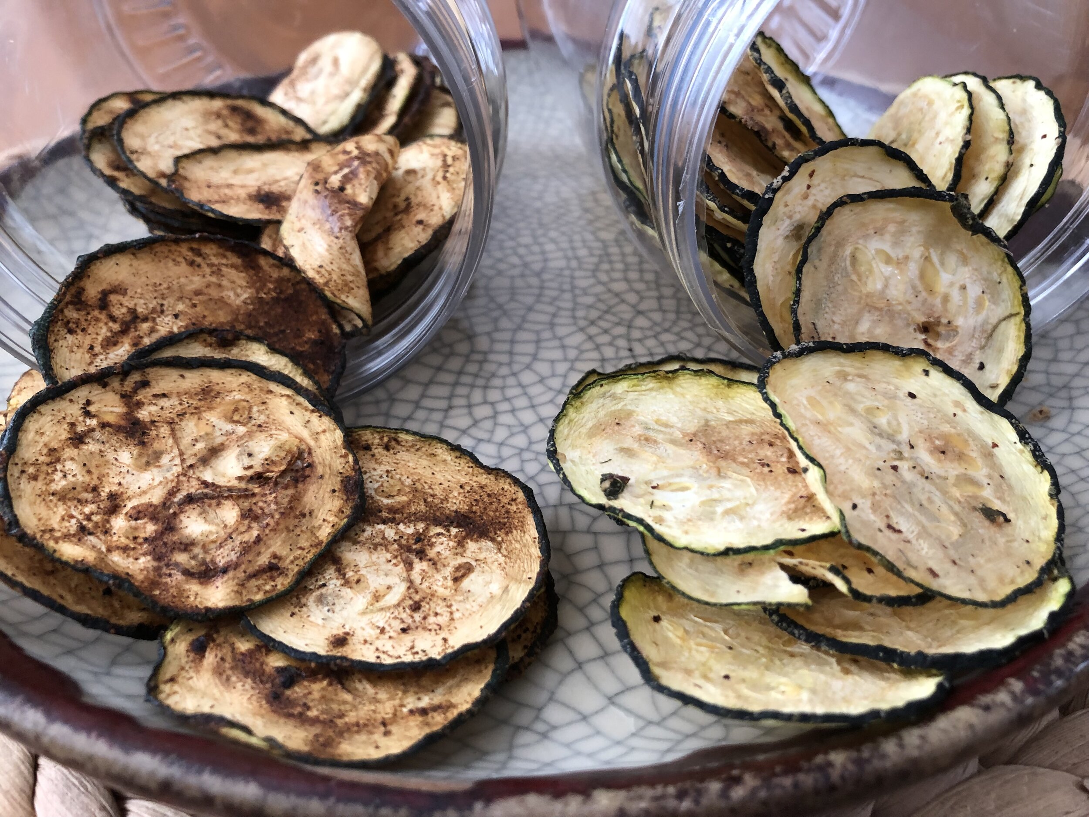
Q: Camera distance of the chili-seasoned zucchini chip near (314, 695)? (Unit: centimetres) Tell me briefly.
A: Estimated at 16.7 centimetres.
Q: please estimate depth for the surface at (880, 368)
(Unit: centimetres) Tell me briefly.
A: 18.3 centimetres.
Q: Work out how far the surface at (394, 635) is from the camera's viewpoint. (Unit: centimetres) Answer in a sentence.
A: I'd estimate 17.0 centimetres.
